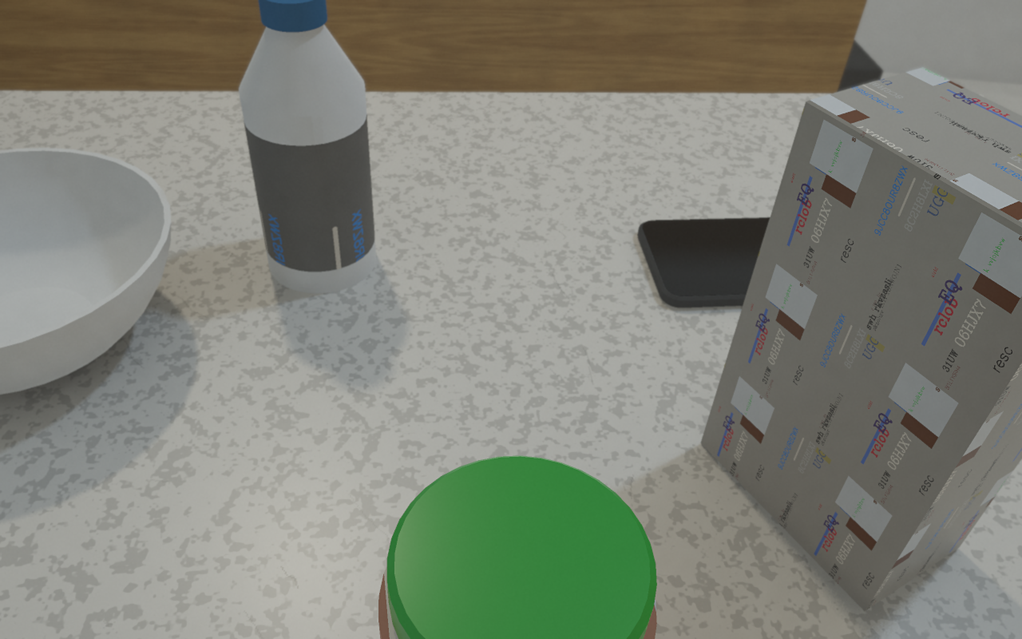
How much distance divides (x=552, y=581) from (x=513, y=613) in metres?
0.013

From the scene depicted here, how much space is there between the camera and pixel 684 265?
48.7 centimetres

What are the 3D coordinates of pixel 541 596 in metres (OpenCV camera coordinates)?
(0.007, 0.067, 0.207)

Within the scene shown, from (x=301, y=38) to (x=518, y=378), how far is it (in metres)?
0.189

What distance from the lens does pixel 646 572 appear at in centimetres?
21.3

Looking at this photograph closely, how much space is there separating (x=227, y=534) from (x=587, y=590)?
0.641 ft

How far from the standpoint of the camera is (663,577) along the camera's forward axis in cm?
34.4

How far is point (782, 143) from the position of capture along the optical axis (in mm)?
616

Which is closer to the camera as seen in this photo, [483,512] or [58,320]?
[483,512]

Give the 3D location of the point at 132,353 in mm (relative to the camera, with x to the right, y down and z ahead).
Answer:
(-188, 17, 423)

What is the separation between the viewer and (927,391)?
277 mm

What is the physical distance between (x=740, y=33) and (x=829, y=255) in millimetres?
678

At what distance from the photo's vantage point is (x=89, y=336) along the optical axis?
1.198 feet

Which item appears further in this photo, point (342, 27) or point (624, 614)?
point (342, 27)

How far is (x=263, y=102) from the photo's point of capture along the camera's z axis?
0.395 meters

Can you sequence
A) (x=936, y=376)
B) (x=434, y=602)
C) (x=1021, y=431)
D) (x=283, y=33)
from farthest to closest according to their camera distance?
(x=283, y=33) > (x=1021, y=431) > (x=936, y=376) > (x=434, y=602)

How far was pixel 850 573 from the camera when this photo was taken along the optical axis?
336 mm
